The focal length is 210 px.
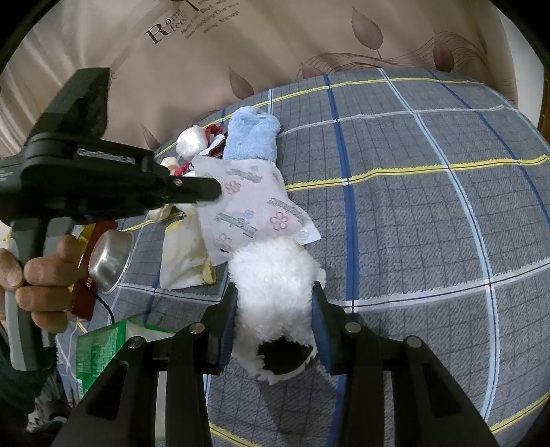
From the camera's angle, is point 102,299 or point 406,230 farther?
point 102,299

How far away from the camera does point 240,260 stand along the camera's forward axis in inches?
4.70

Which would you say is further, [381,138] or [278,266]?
[381,138]

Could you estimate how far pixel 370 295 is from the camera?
4.87 inches

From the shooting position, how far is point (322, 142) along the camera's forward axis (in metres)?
0.22

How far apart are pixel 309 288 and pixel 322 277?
17 millimetres

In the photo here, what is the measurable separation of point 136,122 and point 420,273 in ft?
2.03

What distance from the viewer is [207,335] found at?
0.240 feet

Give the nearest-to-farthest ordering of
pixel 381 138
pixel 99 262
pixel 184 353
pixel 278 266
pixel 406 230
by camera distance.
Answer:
pixel 184 353
pixel 278 266
pixel 406 230
pixel 381 138
pixel 99 262

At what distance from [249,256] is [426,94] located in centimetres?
33.1

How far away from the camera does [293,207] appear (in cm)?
18.1

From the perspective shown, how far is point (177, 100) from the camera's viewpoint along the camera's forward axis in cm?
36.5

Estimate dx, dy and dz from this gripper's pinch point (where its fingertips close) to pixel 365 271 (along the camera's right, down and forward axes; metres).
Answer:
(0.061, -0.011, 0.004)

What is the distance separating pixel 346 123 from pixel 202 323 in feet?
0.83

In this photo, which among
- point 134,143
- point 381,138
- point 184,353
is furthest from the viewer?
point 134,143

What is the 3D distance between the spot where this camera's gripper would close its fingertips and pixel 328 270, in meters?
0.04

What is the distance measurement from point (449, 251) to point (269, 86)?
1.289 feet

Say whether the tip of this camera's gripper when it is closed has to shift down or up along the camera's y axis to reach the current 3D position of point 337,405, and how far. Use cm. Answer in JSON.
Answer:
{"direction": "down", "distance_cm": 6.7}

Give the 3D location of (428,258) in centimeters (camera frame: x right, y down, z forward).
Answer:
(10.6, 1.7, 11.6)

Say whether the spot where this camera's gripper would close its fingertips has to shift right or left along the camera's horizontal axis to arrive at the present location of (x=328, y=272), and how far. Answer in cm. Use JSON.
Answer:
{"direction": "right", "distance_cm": 3.7}

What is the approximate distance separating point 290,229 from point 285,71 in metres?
0.33

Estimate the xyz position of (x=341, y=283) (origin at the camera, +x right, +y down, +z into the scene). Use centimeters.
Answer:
(4.6, 3.4, 13.6)

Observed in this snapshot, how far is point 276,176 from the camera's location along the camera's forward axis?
20.0 centimetres

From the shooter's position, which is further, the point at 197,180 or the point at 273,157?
the point at 273,157

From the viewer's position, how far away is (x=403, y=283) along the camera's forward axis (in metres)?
0.12

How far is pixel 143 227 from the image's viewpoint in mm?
303

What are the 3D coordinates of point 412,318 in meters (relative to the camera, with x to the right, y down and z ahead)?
(0.086, 0.053, 0.103)
